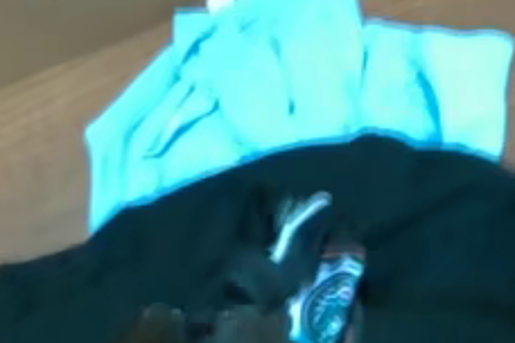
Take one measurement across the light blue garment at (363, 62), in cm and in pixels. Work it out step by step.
Real size ≈ 27.7 cm
Edges: (107, 109), (509, 36)
Size in pixels = √((509 − 107)² + (109 − 36)²) = 409 px
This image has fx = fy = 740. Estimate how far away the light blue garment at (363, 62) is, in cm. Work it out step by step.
Distance = focal length × real size ÷ size in pixels = 740 × 27.7 ÷ 409 = 50.1 cm
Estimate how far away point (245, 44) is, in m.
0.516
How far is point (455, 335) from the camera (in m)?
0.380
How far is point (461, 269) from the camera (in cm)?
40.6
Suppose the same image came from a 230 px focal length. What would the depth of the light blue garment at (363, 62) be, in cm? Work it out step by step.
Distance = focal length × real size ÷ size in pixels = 230 × 27.7 ÷ 409 = 15.6 cm
